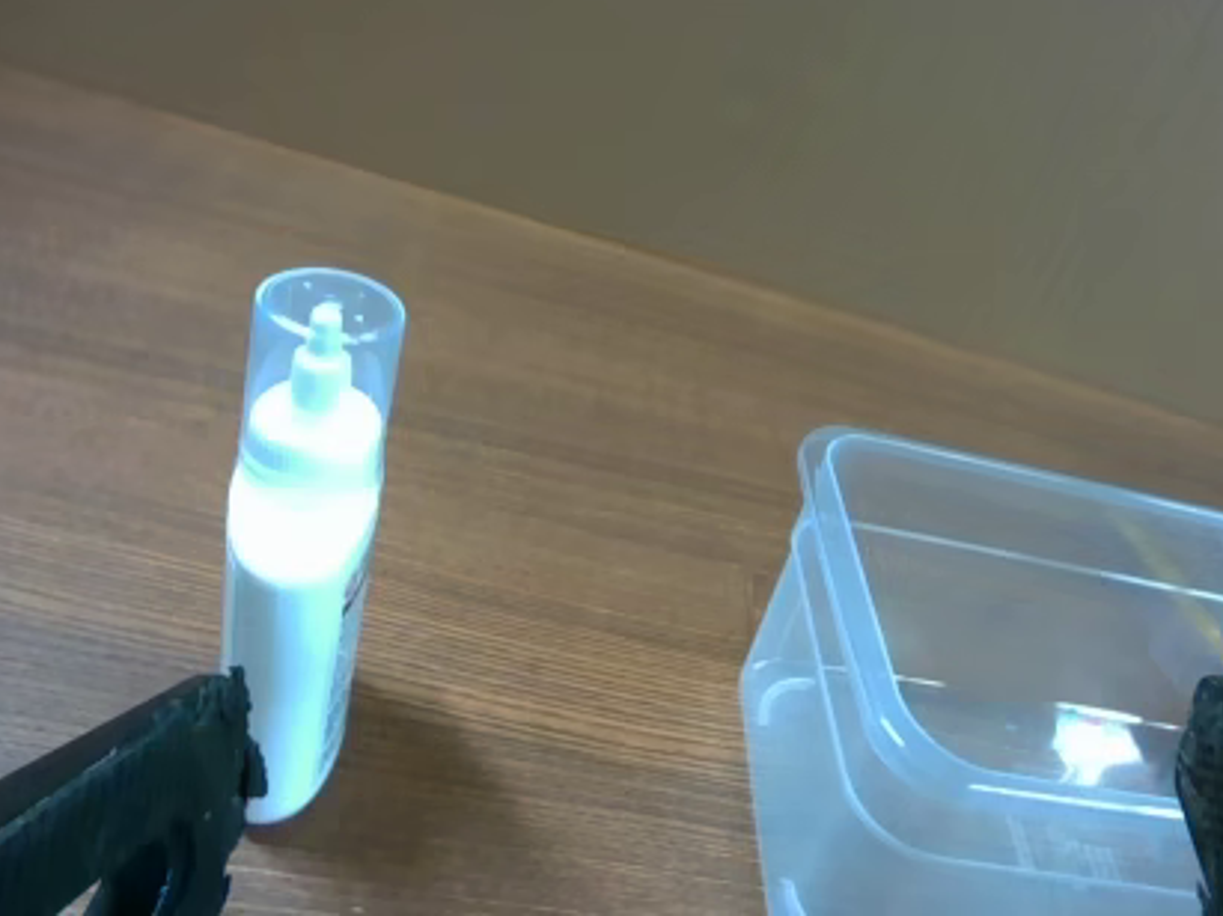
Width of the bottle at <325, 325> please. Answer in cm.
around 2.8 centimeters
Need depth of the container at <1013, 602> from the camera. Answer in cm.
around 34.5 centimeters
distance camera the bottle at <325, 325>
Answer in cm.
around 19.8 centimeters
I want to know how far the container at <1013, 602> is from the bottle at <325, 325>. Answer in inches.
around 9.9 inches
